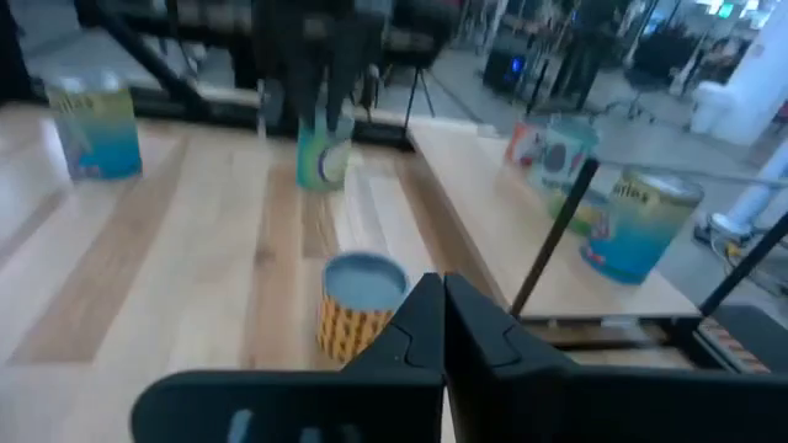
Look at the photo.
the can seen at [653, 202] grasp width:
62 millimetres
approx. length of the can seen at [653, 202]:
104 millimetres
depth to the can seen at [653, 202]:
337 millimetres
